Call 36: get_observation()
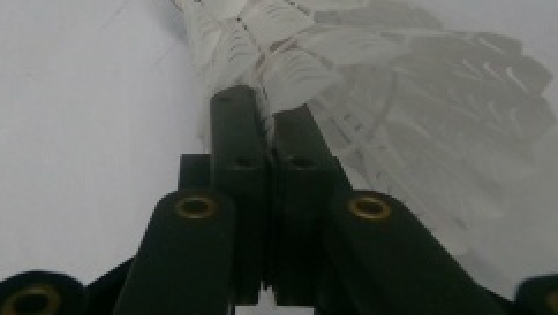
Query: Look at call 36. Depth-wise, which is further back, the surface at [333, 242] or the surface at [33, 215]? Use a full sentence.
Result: Of the surface at [333, 242] and the surface at [33, 215], the one farther from the camera is the surface at [33, 215].
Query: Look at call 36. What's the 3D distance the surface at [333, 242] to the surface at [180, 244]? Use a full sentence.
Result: The estimated distance from the surface at [180, 244] to the surface at [333, 242] is 2.1 centimetres.
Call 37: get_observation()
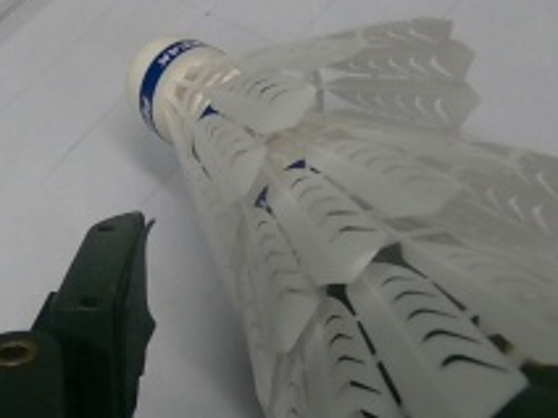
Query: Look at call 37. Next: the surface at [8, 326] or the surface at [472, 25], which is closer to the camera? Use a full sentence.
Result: Of the surface at [8, 326] and the surface at [472, 25], the lower depth value goes to the surface at [8, 326].
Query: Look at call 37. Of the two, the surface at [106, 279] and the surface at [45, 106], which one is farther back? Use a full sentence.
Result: Ranking the surface at [106, 279] and the surface at [45, 106] by depth, the farther comes out as the surface at [45, 106].
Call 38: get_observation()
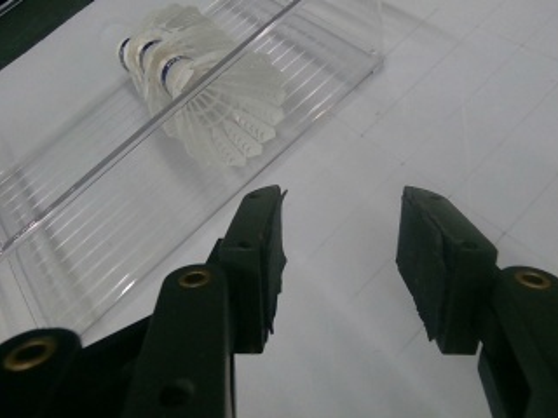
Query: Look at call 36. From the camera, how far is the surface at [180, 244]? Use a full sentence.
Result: Along the camera's viewing axis, the surface at [180, 244] is 6.5 centimetres out.
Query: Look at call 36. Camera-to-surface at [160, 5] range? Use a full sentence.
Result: Measured from the camera, the surface at [160, 5] is 18.0 centimetres away.
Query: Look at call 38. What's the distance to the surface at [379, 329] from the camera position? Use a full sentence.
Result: The distance from the camera to the surface at [379, 329] is 16.5 centimetres.
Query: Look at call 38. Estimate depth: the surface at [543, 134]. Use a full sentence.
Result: Measured from the camera, the surface at [543, 134] is 17.9 centimetres away.
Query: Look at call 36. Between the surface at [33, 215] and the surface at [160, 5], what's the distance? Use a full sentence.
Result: The actual distance between the surface at [33, 215] and the surface at [160, 5] is close to 8.7 centimetres.
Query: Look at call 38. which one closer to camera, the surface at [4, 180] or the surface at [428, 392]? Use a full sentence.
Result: Depth-wise, of the surface at [4, 180] and the surface at [428, 392], the nearer is the surface at [428, 392].
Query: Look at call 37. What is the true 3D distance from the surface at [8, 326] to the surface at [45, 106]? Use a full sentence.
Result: The surface at [45, 106] lies at a distance from the surface at [8, 326] of about 7.0 centimetres.
